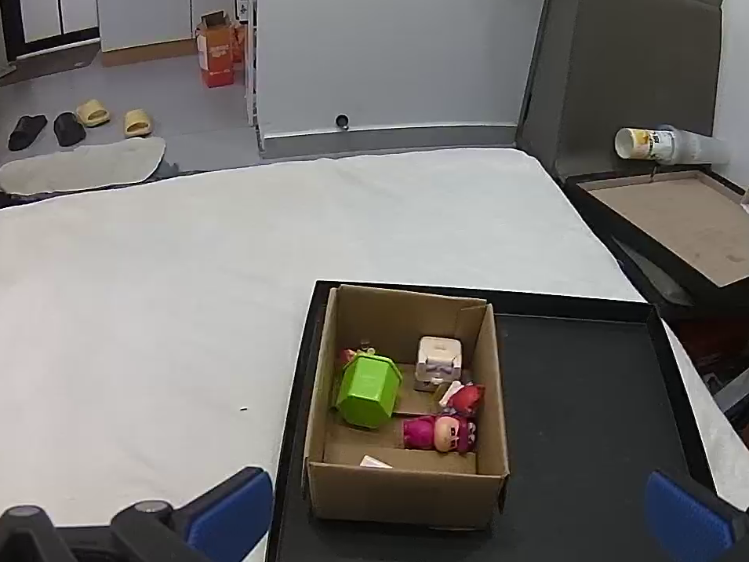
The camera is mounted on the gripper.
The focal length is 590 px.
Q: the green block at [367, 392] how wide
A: About 5.4 cm, judging by the image.
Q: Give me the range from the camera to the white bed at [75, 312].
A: I'd say 60.9 cm.
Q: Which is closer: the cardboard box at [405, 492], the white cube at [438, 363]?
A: The cardboard box, by the look of it.
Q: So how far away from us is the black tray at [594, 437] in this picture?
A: I'd say 58.9 cm.
